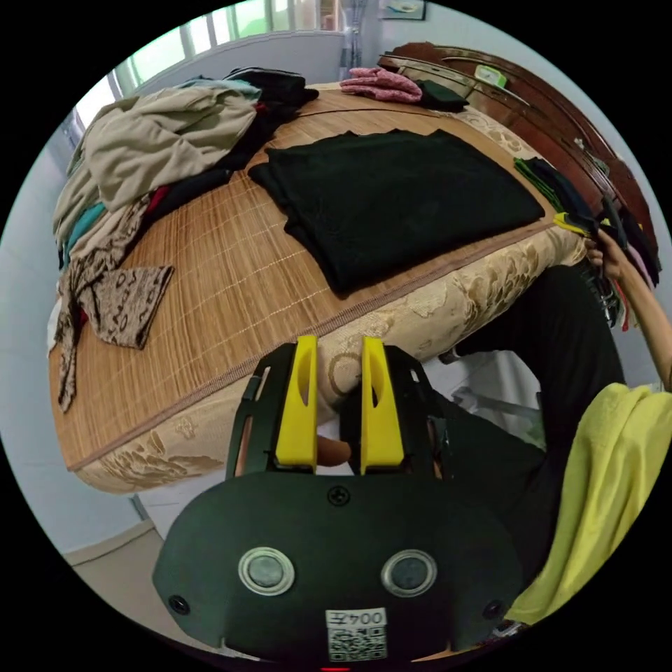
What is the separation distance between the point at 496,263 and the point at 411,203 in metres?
0.177

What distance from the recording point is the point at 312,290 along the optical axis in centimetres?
23.6

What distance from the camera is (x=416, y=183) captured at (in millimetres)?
259

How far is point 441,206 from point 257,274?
0.302 m

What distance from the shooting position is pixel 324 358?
0.729 feet

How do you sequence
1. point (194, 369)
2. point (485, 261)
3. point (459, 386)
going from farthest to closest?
1. point (459, 386)
2. point (485, 261)
3. point (194, 369)

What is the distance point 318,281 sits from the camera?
24.0cm

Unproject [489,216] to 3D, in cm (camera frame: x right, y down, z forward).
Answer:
(27.9, -23.1, 25.5)

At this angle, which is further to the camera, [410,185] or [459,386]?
[459,386]

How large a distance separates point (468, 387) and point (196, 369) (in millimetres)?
966

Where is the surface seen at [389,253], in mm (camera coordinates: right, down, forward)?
(63, -109, 226)

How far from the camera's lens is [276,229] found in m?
0.263

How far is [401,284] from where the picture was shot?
0.790ft

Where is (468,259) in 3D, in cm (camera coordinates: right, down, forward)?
(20.4, -12.9, 25.5)

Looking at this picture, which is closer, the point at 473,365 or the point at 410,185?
the point at 410,185

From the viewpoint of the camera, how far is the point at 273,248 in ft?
0.832

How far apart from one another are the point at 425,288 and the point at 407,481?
0.242 m

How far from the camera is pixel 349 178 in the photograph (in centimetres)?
25.1

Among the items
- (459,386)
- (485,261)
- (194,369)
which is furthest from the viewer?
(459,386)

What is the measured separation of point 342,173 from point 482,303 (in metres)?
0.309

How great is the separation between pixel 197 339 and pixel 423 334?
11.90 inches

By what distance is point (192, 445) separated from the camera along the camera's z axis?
21.6 cm

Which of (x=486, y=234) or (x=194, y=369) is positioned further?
(x=486, y=234)
